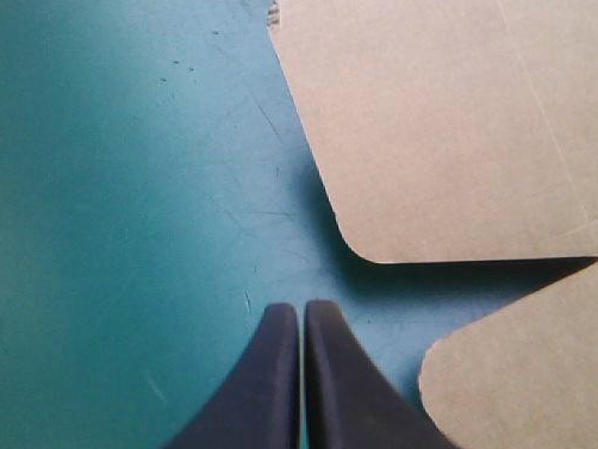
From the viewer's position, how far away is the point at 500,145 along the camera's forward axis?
9.10 inches

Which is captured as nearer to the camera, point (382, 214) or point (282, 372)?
point (282, 372)

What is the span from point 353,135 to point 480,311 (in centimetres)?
10.2

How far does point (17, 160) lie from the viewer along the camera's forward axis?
318 mm

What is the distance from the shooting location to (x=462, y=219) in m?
0.237

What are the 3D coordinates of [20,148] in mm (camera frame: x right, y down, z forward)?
(-152, -42, 321)

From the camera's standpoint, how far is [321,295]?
28.2 cm

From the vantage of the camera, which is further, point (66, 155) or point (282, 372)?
point (66, 155)

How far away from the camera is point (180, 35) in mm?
344

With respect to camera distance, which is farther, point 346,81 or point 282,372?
point 346,81

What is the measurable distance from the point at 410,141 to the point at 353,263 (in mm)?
72

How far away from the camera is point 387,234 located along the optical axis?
9.73 inches

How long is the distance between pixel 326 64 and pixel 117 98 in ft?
0.451

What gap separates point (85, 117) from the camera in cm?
32.6

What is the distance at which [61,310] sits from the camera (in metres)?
0.286

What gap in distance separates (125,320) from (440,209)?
0.155m

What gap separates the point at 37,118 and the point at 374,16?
198 mm

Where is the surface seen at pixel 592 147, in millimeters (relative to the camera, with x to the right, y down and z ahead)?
(109, -29, 221)

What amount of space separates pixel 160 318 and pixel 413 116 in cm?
15.0

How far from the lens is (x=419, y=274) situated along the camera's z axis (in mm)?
283

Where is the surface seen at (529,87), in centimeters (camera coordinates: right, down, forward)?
(8.9, -5.3, 22.7)
